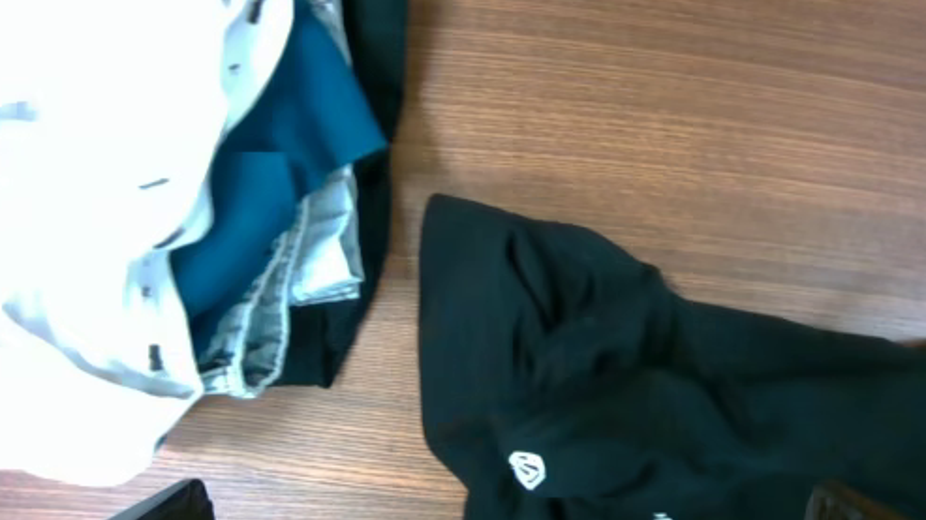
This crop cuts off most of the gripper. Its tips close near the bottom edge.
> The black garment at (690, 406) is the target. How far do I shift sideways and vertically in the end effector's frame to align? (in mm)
100 right, 136 down
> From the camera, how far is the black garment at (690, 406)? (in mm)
345
